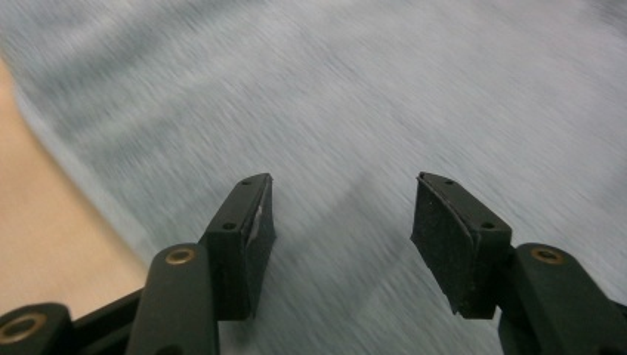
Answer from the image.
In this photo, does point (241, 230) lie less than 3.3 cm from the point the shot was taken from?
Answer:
nope
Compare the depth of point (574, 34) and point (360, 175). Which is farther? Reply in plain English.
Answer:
I'd go with point (574, 34).
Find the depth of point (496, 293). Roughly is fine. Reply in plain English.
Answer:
About 7 cm.
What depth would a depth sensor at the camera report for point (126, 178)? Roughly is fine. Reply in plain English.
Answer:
Maybe 13 cm.
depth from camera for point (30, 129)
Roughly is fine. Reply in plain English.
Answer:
It's about 13 cm away.
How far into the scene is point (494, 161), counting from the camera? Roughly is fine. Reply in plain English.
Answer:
18 cm or so.
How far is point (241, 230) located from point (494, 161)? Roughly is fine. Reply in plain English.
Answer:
Somewhere around 16 cm.
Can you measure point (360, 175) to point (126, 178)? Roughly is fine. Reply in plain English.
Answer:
Somewhere around 10 cm.
